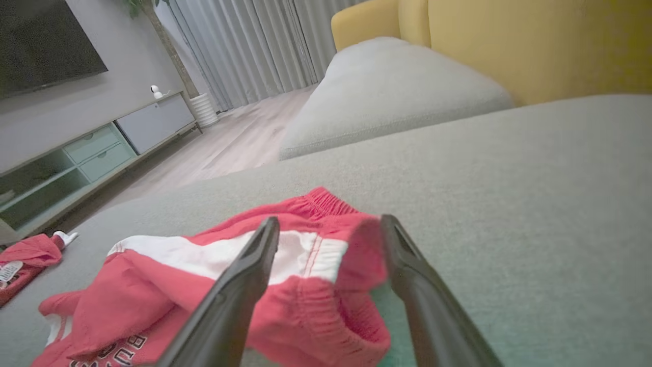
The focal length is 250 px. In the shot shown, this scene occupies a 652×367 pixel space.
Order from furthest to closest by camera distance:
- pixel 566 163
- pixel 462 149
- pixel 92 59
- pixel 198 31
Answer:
1. pixel 198 31
2. pixel 92 59
3. pixel 462 149
4. pixel 566 163

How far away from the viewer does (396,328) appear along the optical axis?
0.483ft

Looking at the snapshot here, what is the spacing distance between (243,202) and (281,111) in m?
2.496

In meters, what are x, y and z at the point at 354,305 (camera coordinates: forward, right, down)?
(0.148, 0.017, 0.060)

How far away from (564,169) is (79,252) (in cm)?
61.0

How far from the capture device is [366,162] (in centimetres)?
31.4

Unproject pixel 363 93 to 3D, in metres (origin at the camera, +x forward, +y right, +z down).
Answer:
(0.671, 0.099, -0.297)

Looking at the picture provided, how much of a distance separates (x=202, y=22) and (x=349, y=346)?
426.4 cm

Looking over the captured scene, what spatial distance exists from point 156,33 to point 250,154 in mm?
2433

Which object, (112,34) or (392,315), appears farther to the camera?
(112,34)

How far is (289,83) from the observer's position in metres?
3.515

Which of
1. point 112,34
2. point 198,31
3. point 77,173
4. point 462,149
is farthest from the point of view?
point 198,31

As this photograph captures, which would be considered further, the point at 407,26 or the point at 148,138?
the point at 148,138

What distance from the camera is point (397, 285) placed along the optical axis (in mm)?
83

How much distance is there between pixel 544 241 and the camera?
16.1cm

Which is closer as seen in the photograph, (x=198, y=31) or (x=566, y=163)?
(x=566, y=163)

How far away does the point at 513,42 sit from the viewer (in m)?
0.531

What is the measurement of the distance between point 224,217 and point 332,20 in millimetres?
2836

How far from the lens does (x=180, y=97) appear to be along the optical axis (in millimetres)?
2664

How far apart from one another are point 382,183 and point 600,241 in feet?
0.546

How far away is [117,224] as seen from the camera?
16.21 inches

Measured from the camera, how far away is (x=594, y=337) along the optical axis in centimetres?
11.5

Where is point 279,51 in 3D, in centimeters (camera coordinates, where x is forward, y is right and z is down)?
(329.1, -61.6, -202.1)
